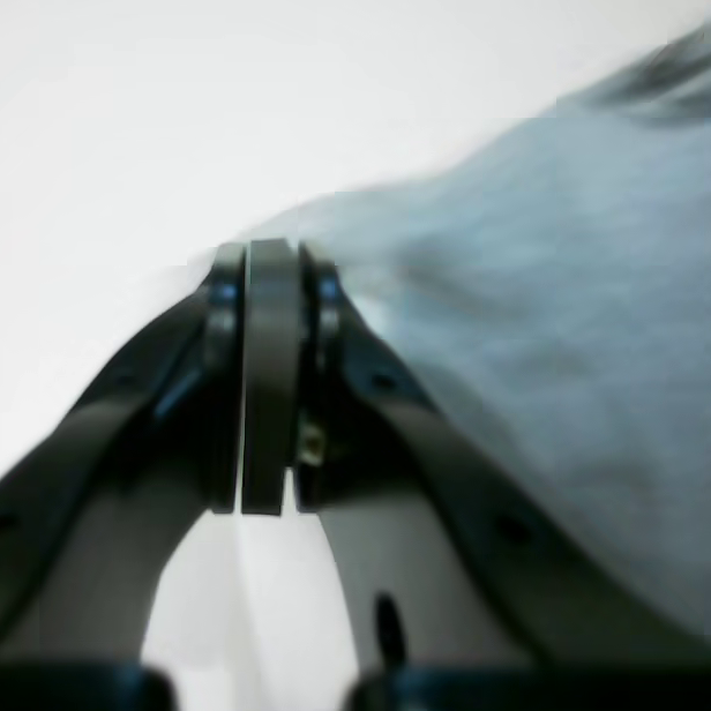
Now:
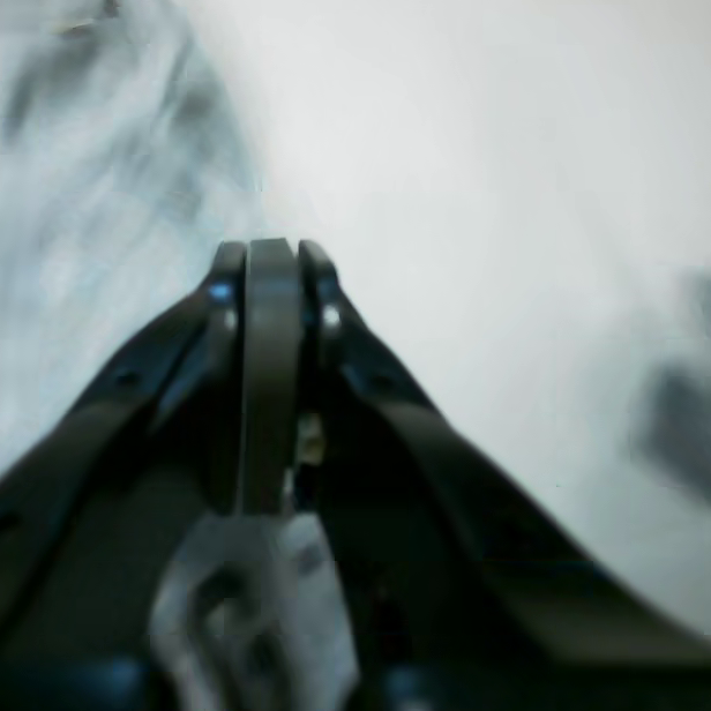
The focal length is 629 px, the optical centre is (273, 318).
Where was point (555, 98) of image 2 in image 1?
out of view
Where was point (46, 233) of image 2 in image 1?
[510, 151]
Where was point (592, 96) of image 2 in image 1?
out of view
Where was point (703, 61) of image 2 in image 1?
out of view
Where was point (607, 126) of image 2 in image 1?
out of view
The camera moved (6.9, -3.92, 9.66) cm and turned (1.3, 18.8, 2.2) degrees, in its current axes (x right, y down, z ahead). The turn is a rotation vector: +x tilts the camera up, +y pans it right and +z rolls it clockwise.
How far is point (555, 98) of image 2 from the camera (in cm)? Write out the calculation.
In image 1: out of view, so can't triangulate
Estimated depth ~ 24.5 cm
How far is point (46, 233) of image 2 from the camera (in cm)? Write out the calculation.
In image 1: (510, 151)
Lens distortion: small
Corrected for the turn = (510, 151) rotated by (-1.3, -18.8, -2.2) degrees = (287, 172)
Parallax in x = 287 - 46 = 241 px
Pixels from centre = 287 - 273 = 14 px
Depth = (focal length * move right - pixels from centre * move ahead) / parallax = (629 * 6.9 - 14 * 9.66) / 241 = (4340.1 - 135.24) / 241 = 4204.86 / 241 = 17.4 cm
